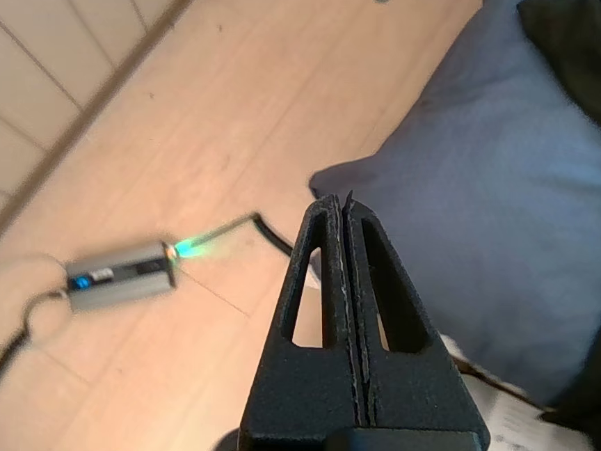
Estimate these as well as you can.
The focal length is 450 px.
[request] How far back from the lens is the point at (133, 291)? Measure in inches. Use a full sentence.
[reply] From the lens, the point at (133, 291) is about 39.6 inches away.
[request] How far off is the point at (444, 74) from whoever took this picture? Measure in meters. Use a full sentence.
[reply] Seen from the camera, the point at (444, 74) lies at a depth of 0.567 meters.
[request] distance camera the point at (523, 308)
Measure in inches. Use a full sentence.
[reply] The point at (523, 308) lies at roughly 18.7 inches from the camera.
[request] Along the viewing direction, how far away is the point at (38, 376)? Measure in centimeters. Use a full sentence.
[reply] The range from the camera to the point at (38, 376) is 105.7 centimeters.
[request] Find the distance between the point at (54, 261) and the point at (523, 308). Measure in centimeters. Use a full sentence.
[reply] The straight-line distance between the point at (54, 261) and the point at (523, 308) is 103.4 centimeters.
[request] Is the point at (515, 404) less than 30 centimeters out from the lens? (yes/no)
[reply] no
